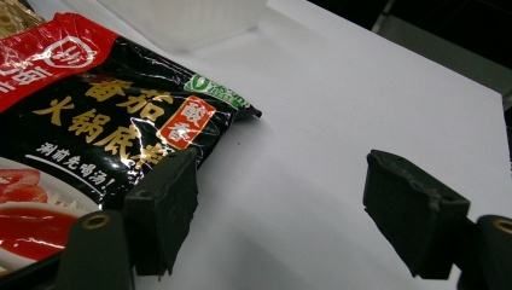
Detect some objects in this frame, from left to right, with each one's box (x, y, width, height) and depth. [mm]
- black red food packet: [0, 13, 261, 200], 135 mm
- translucent plastic container: [98, 0, 169, 50], 205 mm

